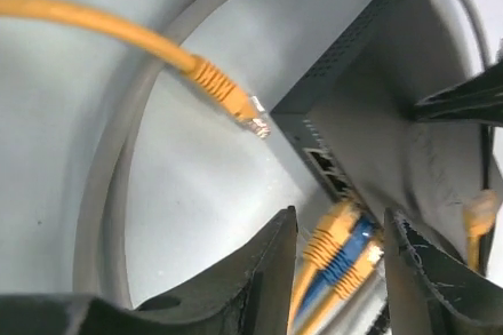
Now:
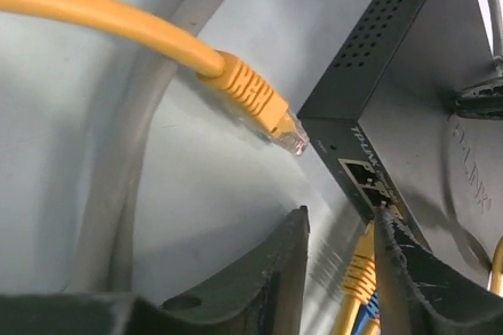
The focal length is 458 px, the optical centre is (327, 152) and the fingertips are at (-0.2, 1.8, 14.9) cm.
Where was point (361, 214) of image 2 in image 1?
[330, 198]
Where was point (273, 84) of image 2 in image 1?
[244, 83]
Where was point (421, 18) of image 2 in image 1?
[377, 41]
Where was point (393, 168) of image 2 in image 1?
[346, 157]
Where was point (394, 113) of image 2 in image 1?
[348, 113]
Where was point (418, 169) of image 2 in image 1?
[375, 163]
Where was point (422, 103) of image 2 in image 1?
[379, 108]
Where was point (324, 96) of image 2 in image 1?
[291, 97]
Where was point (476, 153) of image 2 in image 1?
[443, 160]
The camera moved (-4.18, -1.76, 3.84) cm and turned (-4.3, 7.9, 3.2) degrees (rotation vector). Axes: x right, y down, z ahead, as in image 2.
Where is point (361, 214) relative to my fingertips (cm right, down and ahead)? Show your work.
In image 1: (330, 198)
Lens distortion: small
Corrected for the turn = (330, 198) rotated by (4.3, -7.9, -3.2) degrees = (268, 165)
Shift in x = 268 - 361 = -93 px
Pixels from centre = 268 - 327 = -59 px
Depth = (focal length × move right - pixels from centre × move ahead) / shift = (458 × (-4.18) - (-59) × 3.84) / (-93) = (-1914.44 - (-226.56)) / (-93) = -1687.88 / (-93) = 18.1 cm
Right of the camera = (x - centre x) × depth / focal length = (361 - 327) × 18.1 / 458 = 1.3 cm
Down from the camera = (y - centre y) × depth / focal length = (214 - 152) × 18.1 / 458 = 2.5 cm
Offset = (right, down, depth) - fingertips = (1.3, 2.5, 18.1) - (-0.2, 1.8, 14.9) = (1.5, 0.7, 3.2) cm
Would closing now pinch that exact spot? no
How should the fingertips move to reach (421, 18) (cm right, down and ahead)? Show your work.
In image 1: (377, 41)
Lens distortion: small
Corrected for the turn = (377, 41) rotated by (4.3, -7.9, -3.2) degrees = (307, 4)
Shift in x = 307 - 421 = -114 px
Pixels from centre = 307 - 327 = -20 px
Depth = (focal length × move right - pixels from centre × move ahead) / shift = (458 × (-4.18) - (-20) × 3.84) / (-114) = (-1914.44 - (-76.8)) / (-114) = -1837.64 / (-114) = 16.1 cm
Right of the camera = (x - centre x) × depth / focal length = (421 - 327) × 16.1 / 458 = 3.3 cm
Down from the camera = (y - centre y) × depth / focal length = (18 - 152) × 16.1 / 458 = -4.7 cm
Offset = (right, down, depth) - fingertips = (3.3, -4.7, 16.1) - (-0.2, 1.8, 14.9) = (3.5, -6.5, 1.2) cm
Would closing now pinch that exact spot? no
